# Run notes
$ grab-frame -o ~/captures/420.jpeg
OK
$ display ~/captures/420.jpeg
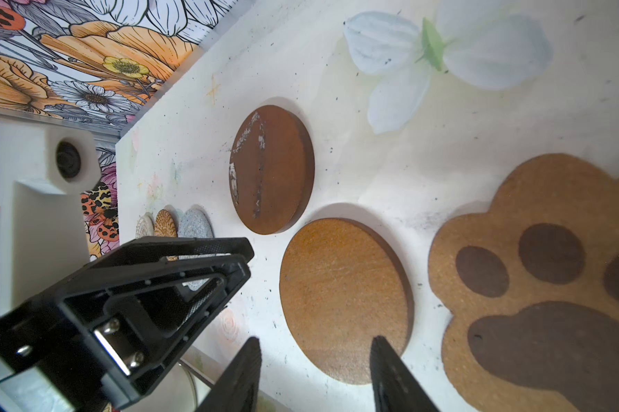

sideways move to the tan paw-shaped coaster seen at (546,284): 10.1 centimeters right
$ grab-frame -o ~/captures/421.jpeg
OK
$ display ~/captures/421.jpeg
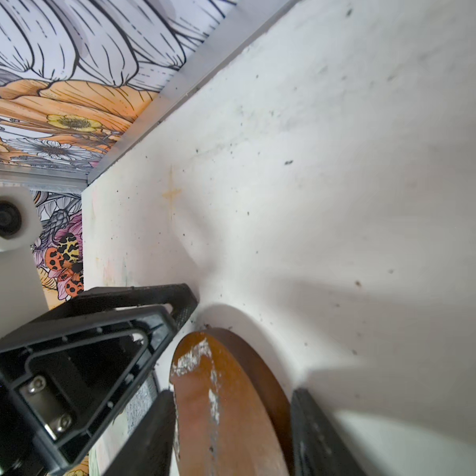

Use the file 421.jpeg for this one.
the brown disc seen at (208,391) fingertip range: 3.9 centimeters
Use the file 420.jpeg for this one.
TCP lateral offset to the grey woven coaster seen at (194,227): 16.0 centimeters left
